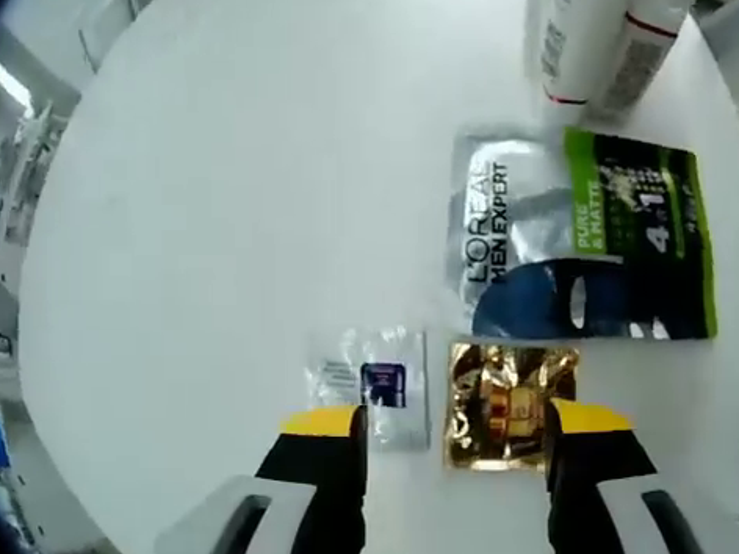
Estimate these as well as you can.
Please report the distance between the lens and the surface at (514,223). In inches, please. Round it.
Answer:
6 inches
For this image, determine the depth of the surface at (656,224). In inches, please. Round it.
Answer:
5 inches
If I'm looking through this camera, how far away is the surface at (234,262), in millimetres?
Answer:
200 millimetres
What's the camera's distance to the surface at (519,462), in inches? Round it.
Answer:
5 inches
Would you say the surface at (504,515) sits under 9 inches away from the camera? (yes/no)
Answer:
Yes
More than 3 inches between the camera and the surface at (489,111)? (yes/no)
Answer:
Yes
